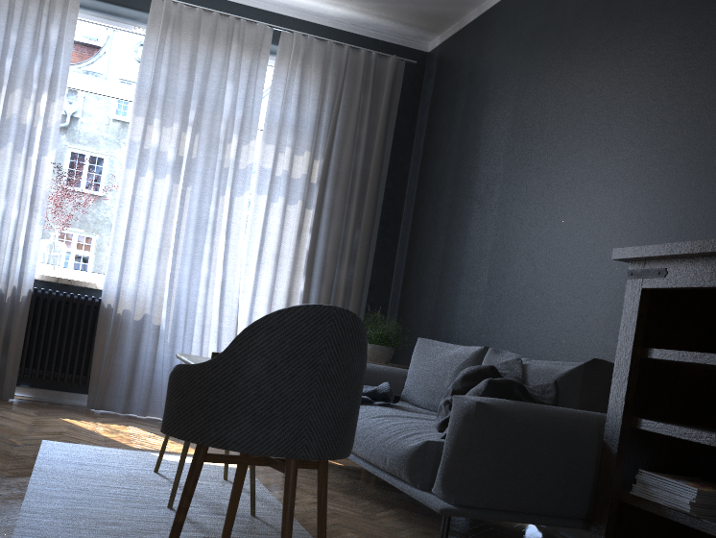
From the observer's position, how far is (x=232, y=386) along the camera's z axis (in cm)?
240

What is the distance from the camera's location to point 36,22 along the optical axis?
216 inches

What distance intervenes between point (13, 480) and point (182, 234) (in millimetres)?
2777

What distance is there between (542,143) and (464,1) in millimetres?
1550

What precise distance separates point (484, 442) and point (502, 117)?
2752 millimetres

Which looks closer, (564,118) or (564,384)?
(564,384)

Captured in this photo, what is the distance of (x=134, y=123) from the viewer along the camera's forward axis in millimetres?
5671

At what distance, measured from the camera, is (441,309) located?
5437mm

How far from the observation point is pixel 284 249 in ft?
19.4

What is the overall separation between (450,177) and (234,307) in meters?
1.70

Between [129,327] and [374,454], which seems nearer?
[374,454]

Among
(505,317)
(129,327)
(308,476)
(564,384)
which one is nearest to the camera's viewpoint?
(564,384)

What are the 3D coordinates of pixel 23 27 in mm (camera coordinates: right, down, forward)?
(-2137, -1539, 5457)

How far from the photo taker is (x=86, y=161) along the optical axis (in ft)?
18.1

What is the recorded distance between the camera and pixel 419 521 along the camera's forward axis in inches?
142

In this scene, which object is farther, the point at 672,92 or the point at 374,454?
the point at 672,92

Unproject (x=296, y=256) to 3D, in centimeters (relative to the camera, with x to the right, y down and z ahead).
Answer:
(-43, -9, 596)

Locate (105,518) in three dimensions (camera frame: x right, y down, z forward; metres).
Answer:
(-0.85, 0.83, 2.78)

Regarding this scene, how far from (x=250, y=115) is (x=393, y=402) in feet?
8.21

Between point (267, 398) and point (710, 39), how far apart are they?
7.56ft

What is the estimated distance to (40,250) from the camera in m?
5.63

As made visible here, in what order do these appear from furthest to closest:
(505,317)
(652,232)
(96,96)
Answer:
1. (96,96)
2. (505,317)
3. (652,232)

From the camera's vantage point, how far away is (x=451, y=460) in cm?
286
